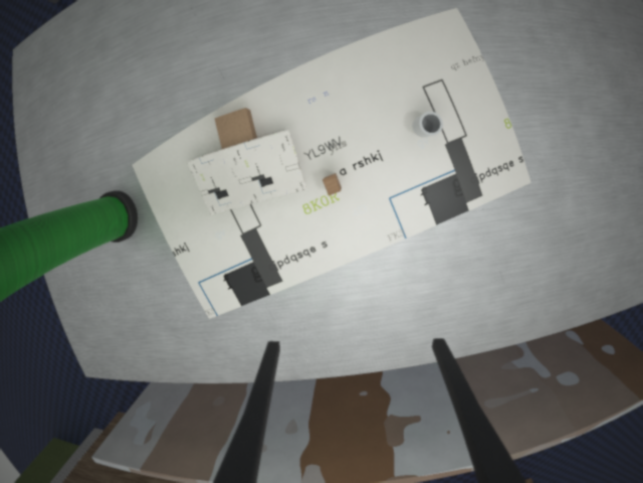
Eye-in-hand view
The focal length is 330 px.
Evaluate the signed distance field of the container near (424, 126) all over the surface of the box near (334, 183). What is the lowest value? 12.8 centimetres
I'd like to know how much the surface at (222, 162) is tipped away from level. 20°
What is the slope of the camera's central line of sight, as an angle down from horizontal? 75°
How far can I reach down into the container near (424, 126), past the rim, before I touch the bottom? 4.0 centimetres
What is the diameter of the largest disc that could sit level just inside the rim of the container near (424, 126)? 2.5 centimetres
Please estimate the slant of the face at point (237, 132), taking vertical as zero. 90°
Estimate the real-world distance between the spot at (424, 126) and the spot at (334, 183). 16.0 centimetres
